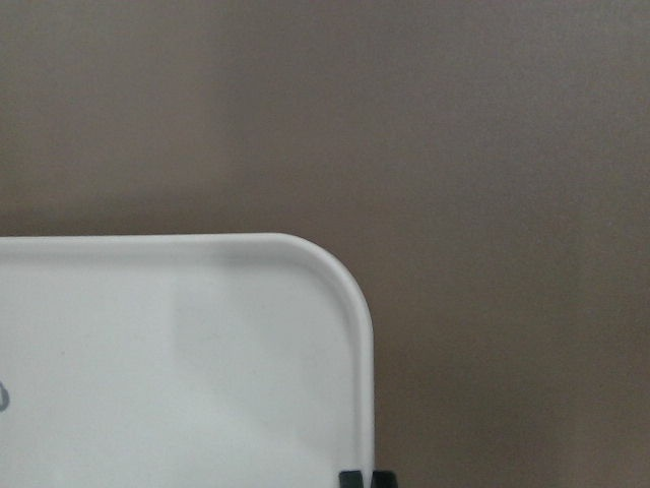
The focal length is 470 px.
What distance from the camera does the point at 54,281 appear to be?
0.207 metres

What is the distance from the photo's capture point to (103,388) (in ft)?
0.644

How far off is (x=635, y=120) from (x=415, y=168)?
8.6 cm

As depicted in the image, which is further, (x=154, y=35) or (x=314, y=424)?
(x=154, y=35)

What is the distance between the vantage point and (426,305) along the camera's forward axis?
0.203 m

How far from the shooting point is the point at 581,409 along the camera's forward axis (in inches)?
7.38

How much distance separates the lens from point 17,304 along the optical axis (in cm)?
20.7

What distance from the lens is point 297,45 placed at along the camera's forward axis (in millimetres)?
218

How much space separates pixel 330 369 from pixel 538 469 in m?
0.095

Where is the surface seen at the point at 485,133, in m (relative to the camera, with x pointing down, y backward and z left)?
(-0.046, -0.197, -0.067)

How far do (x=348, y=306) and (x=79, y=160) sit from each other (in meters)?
0.168

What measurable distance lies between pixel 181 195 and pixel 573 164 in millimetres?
176

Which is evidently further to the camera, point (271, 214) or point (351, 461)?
point (271, 214)

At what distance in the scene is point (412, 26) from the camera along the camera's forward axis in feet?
0.672

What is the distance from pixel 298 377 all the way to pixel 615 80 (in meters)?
0.172

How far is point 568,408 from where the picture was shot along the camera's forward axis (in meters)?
0.189

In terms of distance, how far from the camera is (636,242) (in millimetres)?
183

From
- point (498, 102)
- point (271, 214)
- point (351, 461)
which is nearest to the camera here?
point (351, 461)

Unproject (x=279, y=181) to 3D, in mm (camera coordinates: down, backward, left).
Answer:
(-28, -219, 22)

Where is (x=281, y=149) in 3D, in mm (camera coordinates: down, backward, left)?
(-43, -219, 21)

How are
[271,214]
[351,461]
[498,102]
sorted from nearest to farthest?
[351,461], [498,102], [271,214]

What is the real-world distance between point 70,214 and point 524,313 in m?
0.228
